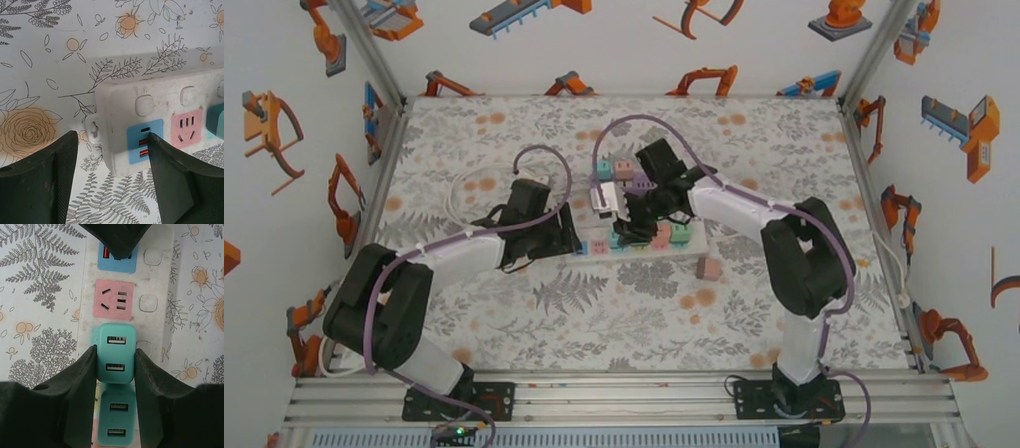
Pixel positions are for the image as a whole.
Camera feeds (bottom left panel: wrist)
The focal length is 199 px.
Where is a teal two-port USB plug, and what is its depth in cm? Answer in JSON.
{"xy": [116, 350], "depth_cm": 13.0}
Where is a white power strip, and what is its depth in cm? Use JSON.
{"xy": [157, 282], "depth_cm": 17.8}
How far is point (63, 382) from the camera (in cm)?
8.1
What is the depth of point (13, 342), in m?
0.198
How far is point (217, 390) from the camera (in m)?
0.034
